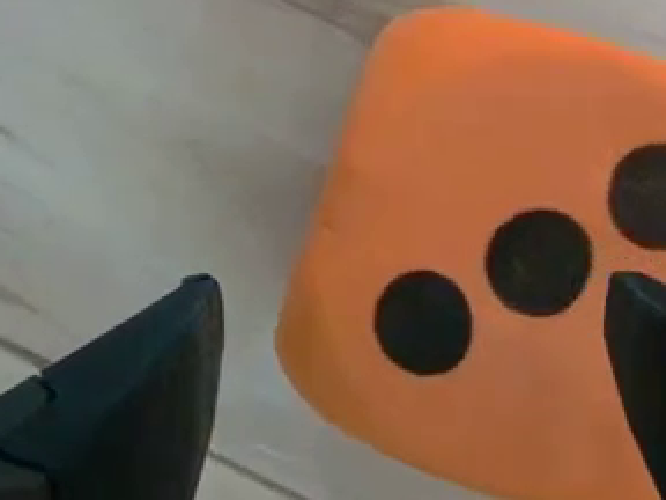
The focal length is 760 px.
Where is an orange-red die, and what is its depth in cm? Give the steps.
Pixel: (539, 253)
Opposite edges: (467, 484), (619, 47)
Size in the image = √((619 - 467)² + (484 - 47)²) = 463 px
Actual size ≈ 7.8 cm
Depth = focal length · actual size / size in the image = 760 · 7.8 / 463 = 12.8 cm
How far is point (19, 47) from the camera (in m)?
0.21
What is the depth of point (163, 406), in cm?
8.1
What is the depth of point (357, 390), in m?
0.13
